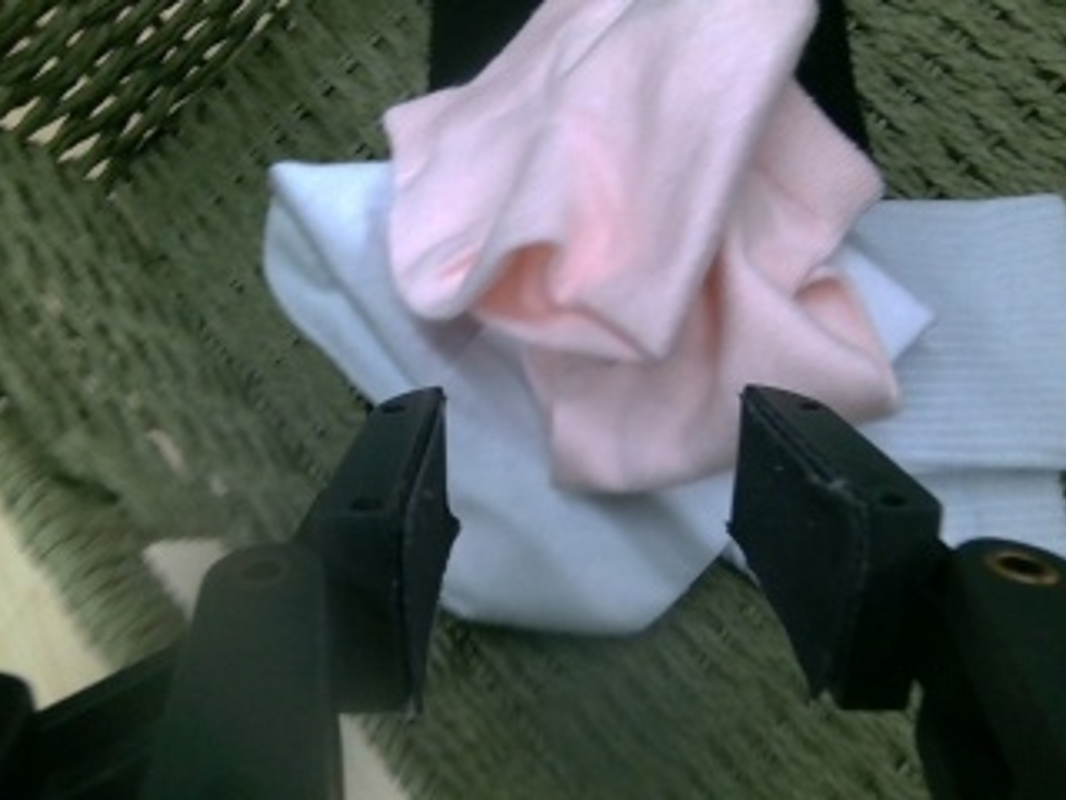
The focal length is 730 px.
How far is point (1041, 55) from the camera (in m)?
0.192
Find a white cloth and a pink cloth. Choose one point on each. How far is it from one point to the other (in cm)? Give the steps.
White cloth: at (571, 561), depth ≈ 18.6 cm
Pink cloth: at (634, 188), depth ≈ 14.5 cm
Gap in the image plane ≈ 8.4 cm
Depth gap = 18.6 − 14.5 = 4.1 cm
Total distance = √(gap in the image plane² + depth gap²) = √(8.4² + 4.1²) = 9.3 cm
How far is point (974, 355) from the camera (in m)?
0.170
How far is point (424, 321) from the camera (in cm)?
18.7
